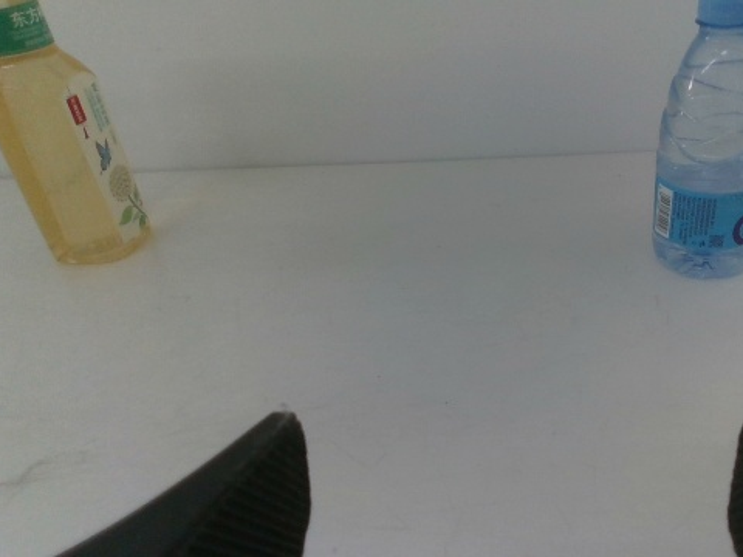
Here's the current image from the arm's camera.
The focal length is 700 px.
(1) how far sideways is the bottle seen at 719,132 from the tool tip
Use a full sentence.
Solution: To be in line with the bottle seen at 719,132, the fingertips should slide 0.125 m to the right.
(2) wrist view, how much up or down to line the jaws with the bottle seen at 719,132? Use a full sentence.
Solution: The up/down move of the end effector in its own frame that lines it up with the bottle seen at 719,132 is 0.015 m up.
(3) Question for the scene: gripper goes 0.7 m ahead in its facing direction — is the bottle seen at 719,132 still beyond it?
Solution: no
